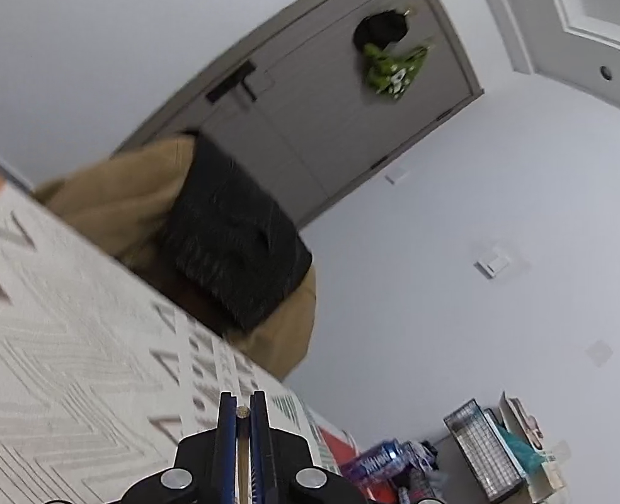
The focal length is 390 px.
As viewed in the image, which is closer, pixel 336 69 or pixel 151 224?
pixel 151 224

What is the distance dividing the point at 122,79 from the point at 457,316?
1.483 meters

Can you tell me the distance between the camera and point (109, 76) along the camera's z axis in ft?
4.123

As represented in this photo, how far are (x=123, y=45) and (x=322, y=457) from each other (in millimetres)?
1491

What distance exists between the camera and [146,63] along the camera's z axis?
1288 mm

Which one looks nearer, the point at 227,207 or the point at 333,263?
the point at 227,207

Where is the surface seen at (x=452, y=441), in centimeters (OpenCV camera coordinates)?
(42.1, 50.6, 94.4)

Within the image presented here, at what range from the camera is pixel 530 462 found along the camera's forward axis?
672mm

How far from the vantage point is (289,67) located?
1.496m

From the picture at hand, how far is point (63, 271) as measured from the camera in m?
0.316

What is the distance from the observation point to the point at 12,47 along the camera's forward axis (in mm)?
1016

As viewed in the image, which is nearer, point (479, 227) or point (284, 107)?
point (479, 227)

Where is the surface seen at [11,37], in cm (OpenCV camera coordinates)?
(-106.4, -89.8, 99.2)

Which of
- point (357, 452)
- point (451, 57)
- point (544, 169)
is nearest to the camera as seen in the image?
point (357, 452)

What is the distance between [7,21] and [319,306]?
5.655 ft

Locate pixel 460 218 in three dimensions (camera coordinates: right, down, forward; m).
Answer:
(0.590, -0.141, 1.438)

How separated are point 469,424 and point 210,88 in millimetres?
1455

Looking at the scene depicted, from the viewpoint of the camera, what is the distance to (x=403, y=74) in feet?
5.224

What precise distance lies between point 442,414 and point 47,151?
5.713ft

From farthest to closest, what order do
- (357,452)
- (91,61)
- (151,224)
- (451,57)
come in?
(451,57), (91,61), (357,452), (151,224)

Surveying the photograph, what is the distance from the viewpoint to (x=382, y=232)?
1.624 m

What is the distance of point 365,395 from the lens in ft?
3.920

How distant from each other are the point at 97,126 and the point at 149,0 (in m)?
0.563
